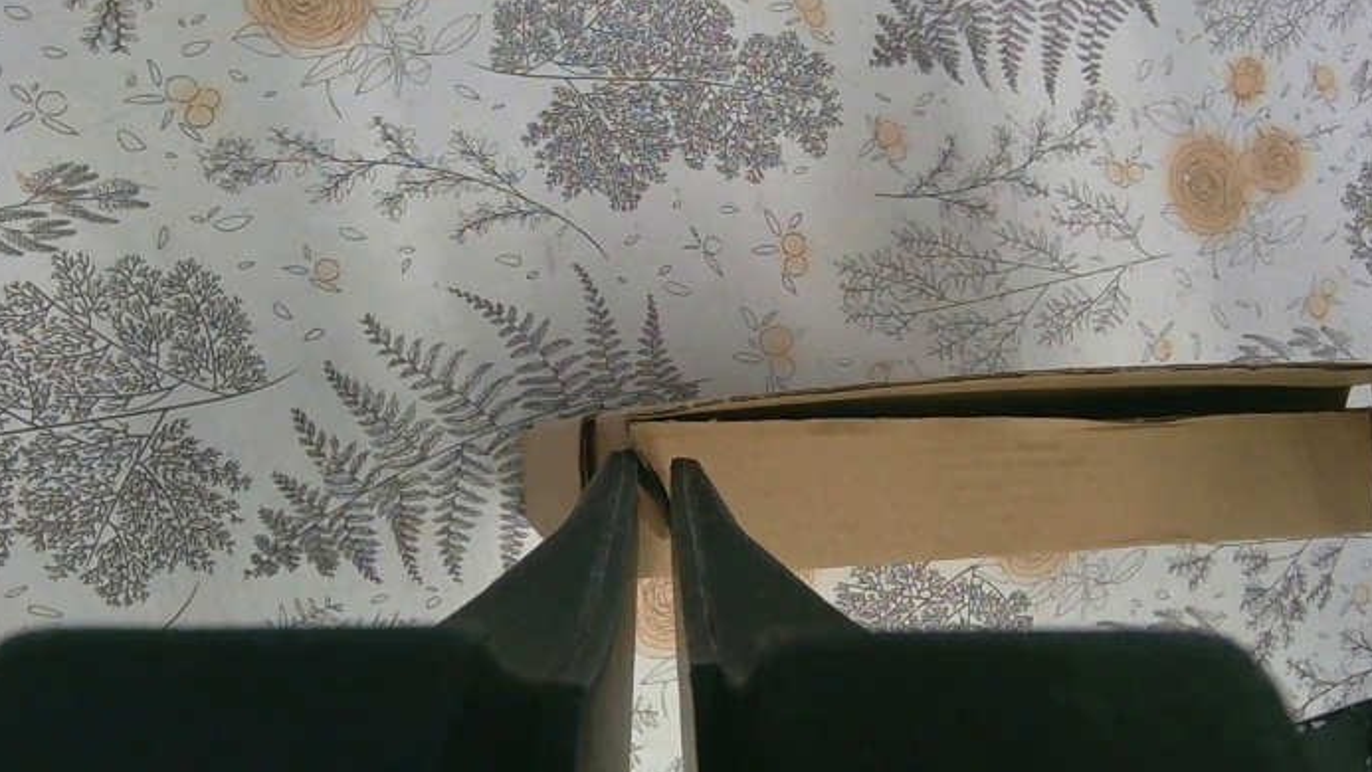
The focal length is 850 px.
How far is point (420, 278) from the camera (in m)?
0.284
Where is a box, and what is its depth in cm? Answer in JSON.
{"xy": [1056, 460], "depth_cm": 18.3}
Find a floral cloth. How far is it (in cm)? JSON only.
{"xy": [345, 173], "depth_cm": 28.0}
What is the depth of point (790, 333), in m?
0.315
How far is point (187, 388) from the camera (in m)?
0.264
